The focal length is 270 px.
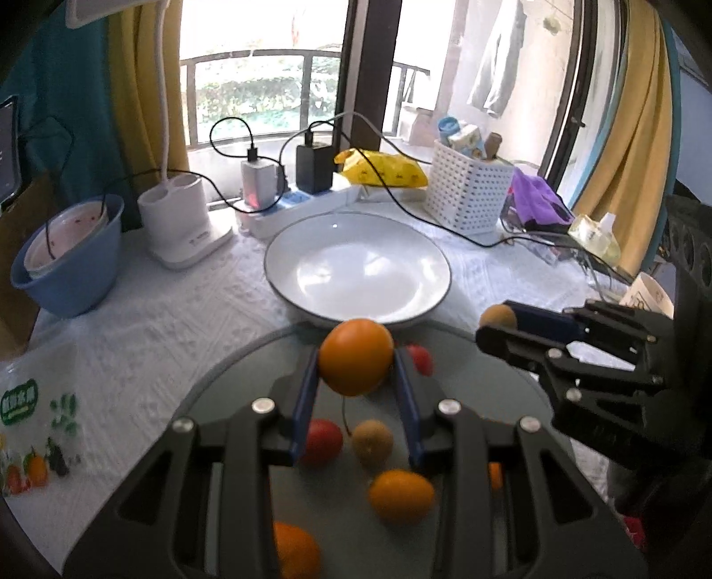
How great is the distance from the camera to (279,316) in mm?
231

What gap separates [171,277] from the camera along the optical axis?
24.6 cm

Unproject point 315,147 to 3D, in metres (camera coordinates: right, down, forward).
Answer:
(-0.049, -0.181, 0.317)

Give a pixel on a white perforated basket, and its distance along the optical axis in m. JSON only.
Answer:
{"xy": [467, 192], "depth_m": 0.318}

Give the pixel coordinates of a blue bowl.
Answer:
(71, 263)

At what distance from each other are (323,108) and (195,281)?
406mm

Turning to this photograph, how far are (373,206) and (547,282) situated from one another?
0.280 m

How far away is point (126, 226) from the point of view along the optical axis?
29.1 cm

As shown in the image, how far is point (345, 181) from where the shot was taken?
403 millimetres

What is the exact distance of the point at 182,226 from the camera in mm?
269

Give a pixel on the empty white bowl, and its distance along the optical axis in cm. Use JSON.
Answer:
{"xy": [358, 267], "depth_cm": 28.2}

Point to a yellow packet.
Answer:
[383,172]

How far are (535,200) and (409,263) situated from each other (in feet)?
1.113

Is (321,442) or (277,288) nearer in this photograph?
(321,442)

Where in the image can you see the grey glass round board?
(481,401)

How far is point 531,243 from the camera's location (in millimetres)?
367

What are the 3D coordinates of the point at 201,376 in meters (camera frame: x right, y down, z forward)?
(-0.115, 0.067, 0.175)

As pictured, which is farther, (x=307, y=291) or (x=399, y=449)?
(x=307, y=291)

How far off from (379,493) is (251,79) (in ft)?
1.905

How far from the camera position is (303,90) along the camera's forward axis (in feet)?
1.342

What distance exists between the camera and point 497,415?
17.4 centimetres

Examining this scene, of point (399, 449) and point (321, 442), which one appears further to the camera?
point (399, 449)
